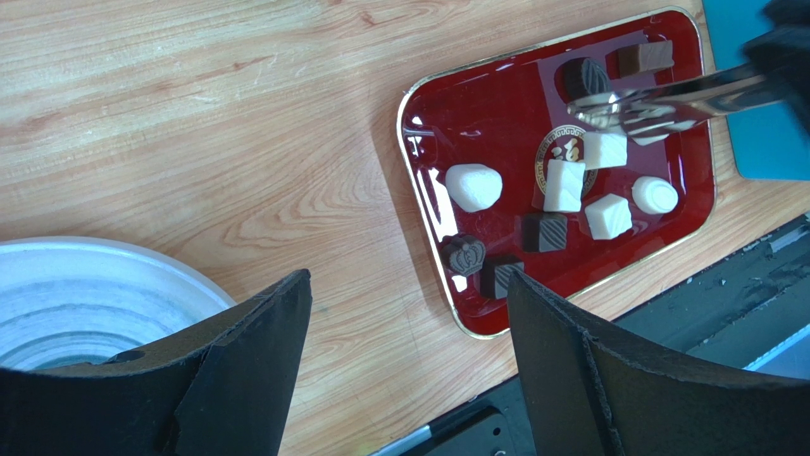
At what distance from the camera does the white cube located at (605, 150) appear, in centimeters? 27.8 cm.
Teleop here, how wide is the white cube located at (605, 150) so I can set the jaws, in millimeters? 29 mm.
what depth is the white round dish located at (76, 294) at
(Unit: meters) 0.194 m.
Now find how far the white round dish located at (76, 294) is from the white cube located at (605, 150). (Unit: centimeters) 31.6 cm.
